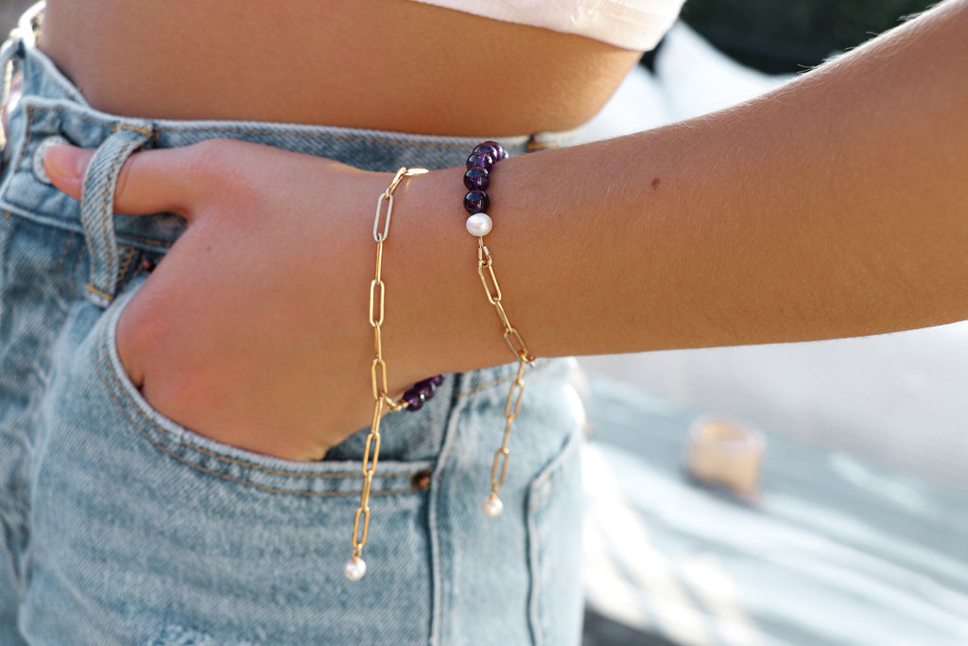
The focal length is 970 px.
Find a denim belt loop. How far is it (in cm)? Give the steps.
Position in the image: (106, 207)
Edge pixels: (94, 300), (117, 126)
Apparent span = sqrt((117 - 94)**2 + (300 - 126)**2) = 176 px
Actual span ~ 5.1 cm
Depth = focal length * actual span / apparent span = 970 * 5.1 / 176 = 28.1 cm
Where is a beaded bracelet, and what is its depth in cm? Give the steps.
Position in the image: (380, 379)
Edge pixels: (357, 580), (401, 167)
Apparent span = sqrt((401 - 357)**2 + (580 - 167)**2) = 415 px
Actual span ~ 11.1 cm
Depth = focal length * actual span / apparent span = 970 * 11.1 / 415 = 25.9 cm
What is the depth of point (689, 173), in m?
0.230
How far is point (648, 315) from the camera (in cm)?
23.8
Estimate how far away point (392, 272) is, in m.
0.253
